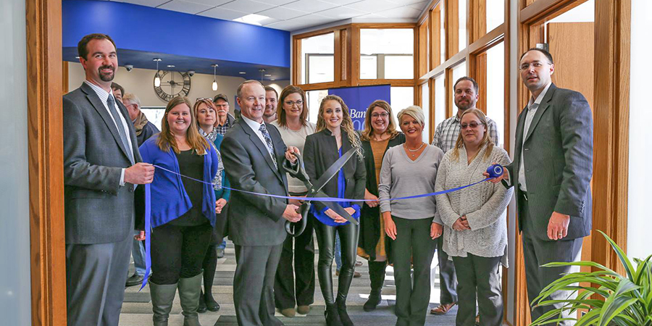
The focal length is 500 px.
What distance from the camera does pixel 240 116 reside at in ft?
9.43

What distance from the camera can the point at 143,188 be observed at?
2.40 metres

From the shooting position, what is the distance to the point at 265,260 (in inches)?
113

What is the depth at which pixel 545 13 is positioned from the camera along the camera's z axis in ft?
9.80

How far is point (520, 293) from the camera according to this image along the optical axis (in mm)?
3320

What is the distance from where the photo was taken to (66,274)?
6.74ft

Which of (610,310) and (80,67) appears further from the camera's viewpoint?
(80,67)

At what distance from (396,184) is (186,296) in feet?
4.96

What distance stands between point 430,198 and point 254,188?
110 centimetres

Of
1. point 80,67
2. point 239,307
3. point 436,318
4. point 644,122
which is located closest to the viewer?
point 644,122

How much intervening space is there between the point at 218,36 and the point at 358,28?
8.04 ft

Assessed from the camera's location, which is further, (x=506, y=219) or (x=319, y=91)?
(x=319, y=91)

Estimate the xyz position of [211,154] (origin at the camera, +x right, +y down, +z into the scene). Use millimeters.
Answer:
(-750, -54, 3256)

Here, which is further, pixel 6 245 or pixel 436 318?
pixel 436 318

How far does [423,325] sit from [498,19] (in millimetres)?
2680

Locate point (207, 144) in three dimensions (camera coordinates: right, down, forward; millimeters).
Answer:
(-772, -120, 3248)

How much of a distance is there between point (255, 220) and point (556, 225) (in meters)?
1.55

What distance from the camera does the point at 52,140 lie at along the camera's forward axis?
1777 mm

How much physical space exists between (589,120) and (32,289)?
2.41 metres

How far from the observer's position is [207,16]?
27.9ft

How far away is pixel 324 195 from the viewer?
311 centimetres

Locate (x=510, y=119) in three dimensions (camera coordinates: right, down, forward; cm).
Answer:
(131, -31, 354)

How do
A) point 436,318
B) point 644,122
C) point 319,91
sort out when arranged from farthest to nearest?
point 319,91 → point 436,318 → point 644,122
